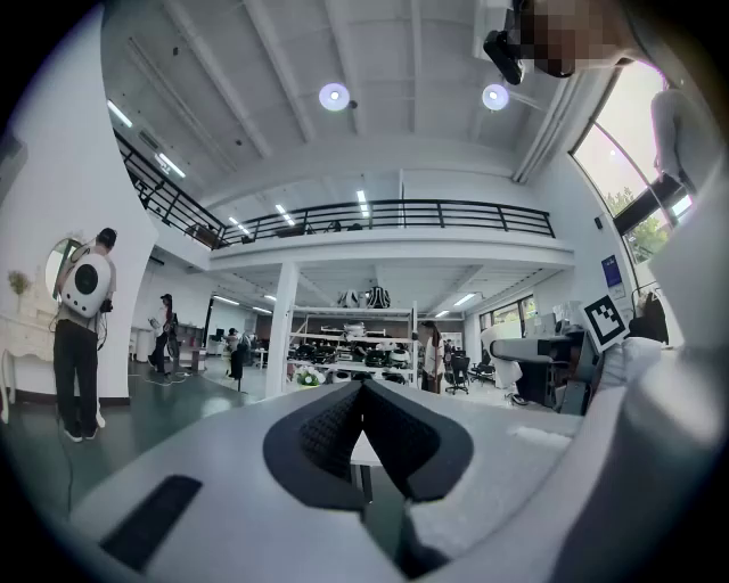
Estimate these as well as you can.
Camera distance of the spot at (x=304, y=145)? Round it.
about 4.0m
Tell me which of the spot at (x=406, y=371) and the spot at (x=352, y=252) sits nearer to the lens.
the spot at (x=406, y=371)
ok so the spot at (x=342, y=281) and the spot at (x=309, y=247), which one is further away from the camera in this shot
the spot at (x=342, y=281)
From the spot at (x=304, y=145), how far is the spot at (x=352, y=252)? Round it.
about 4.3m
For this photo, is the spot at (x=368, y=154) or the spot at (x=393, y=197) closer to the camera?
the spot at (x=368, y=154)
